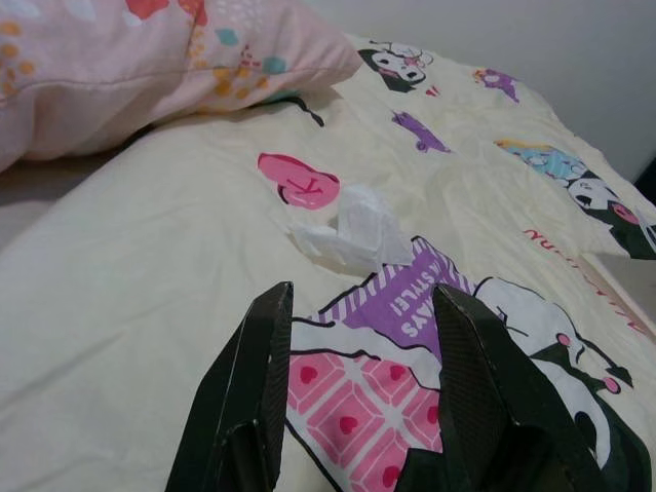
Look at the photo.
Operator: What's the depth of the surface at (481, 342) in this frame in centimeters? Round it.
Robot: 8
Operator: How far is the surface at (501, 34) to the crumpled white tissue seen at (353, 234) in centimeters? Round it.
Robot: 88
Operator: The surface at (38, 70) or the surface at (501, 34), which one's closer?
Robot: surface at (38, 70)
